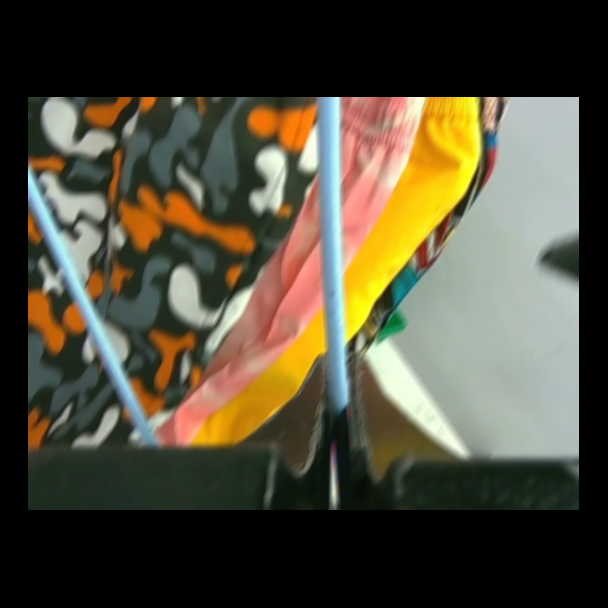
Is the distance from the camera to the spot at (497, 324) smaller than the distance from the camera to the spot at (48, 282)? No
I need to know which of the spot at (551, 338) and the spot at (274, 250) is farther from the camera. That would be the spot at (551, 338).
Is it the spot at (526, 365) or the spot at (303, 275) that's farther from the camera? The spot at (526, 365) is further.
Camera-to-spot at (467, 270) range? 82.8 centimetres or so.
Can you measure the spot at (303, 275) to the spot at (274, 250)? It comes to 11.3 centimetres.
